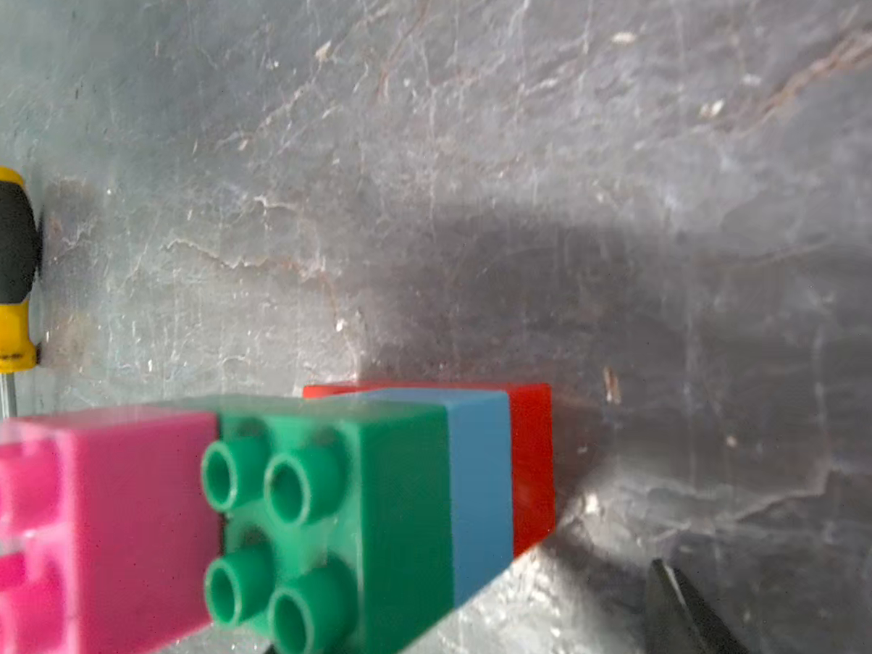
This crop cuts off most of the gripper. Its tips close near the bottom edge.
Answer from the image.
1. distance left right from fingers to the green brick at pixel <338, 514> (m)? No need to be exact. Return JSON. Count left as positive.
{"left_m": 0.02}
